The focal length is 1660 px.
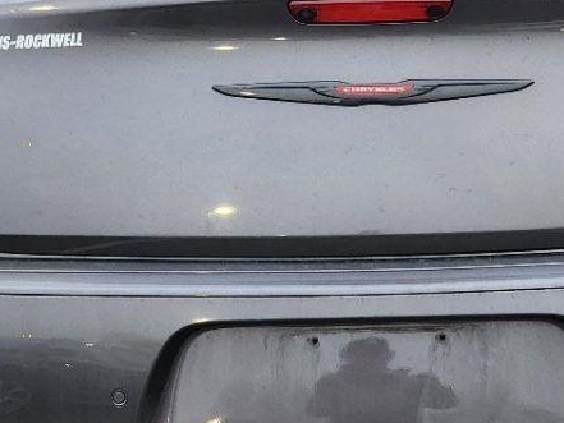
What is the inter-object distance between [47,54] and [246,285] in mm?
497

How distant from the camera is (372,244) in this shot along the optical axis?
8.47ft

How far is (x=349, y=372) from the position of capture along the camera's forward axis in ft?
8.39

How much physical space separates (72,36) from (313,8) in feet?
1.28

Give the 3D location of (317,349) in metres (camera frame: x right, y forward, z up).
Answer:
(0.06, 2.56, -0.21)

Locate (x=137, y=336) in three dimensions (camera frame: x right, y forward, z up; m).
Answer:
(-0.22, 2.56, -0.19)

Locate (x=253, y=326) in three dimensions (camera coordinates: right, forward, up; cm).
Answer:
(-4, 255, -18)

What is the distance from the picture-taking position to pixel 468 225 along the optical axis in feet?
8.44

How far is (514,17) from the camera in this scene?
260cm

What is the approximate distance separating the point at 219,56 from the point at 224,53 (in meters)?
0.01

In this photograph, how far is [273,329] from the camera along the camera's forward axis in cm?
256

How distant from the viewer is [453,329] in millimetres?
2553

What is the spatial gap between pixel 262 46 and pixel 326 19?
11cm

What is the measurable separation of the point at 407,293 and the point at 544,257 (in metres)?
0.23

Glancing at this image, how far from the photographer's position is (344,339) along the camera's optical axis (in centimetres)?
255

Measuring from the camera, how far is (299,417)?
8.43ft

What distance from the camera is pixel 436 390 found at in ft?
8.40

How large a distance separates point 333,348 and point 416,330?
131mm
